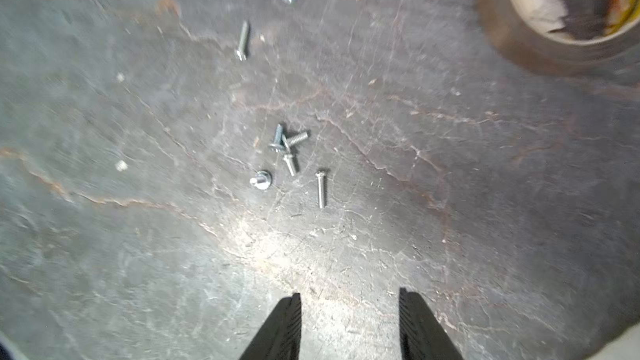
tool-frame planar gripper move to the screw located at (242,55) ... 74 mm to the left, then 71 mm up.
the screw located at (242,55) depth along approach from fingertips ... 126 mm.
